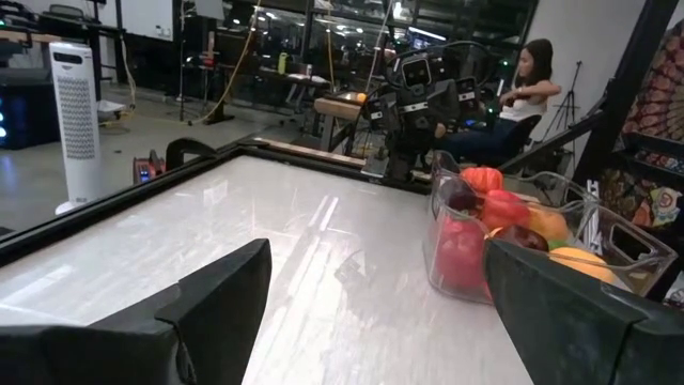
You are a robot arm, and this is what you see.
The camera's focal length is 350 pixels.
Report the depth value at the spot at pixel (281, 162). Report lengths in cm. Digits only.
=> 78.8
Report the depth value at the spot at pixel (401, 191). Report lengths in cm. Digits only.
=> 74.0
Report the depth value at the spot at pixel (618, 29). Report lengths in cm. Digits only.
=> 404.6
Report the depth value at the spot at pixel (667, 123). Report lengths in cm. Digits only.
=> 246.3
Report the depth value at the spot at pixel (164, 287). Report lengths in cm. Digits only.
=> 34.4
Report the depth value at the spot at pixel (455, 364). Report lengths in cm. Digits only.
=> 31.4
